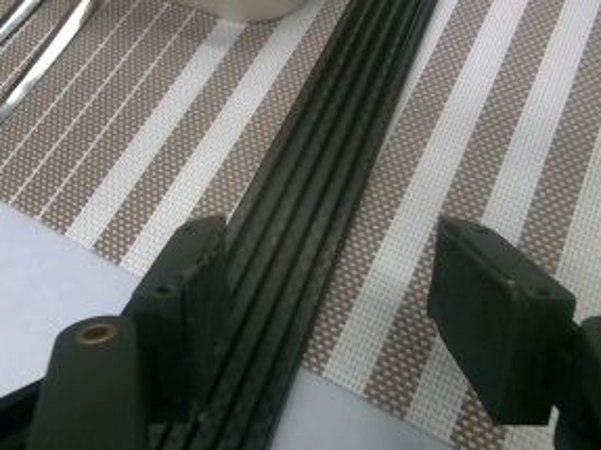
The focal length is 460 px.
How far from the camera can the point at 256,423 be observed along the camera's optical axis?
0.378 feet

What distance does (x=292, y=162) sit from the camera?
142 mm

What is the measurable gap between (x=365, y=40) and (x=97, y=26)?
0.350ft

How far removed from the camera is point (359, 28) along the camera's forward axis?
161 mm

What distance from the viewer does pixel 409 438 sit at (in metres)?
0.114

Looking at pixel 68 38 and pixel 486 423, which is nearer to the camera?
pixel 486 423

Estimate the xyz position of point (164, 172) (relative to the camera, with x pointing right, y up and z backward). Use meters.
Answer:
(-0.045, 0.017, -0.149)

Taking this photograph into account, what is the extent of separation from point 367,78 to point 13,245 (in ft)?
0.418

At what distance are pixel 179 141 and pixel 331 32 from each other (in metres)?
0.067

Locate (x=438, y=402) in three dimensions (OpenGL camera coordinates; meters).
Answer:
(0.035, -0.045, -0.116)

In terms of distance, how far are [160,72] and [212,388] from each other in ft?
0.371

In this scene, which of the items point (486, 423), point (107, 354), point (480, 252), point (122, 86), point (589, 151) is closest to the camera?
point (107, 354)

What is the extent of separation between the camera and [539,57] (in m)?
0.155

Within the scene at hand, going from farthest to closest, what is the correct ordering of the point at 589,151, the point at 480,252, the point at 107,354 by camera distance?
1. the point at 589,151
2. the point at 480,252
3. the point at 107,354

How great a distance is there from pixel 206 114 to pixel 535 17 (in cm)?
12.1

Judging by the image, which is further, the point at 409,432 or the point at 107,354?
the point at 409,432

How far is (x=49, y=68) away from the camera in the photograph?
17.1 cm

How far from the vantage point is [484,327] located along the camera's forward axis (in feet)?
0.254

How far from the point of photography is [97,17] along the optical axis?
179mm

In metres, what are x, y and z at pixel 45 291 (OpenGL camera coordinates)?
(-0.077, -0.020, -0.136)

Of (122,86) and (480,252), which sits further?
(122,86)

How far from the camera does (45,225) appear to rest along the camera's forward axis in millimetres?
144

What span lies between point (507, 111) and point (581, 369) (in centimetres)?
10.4
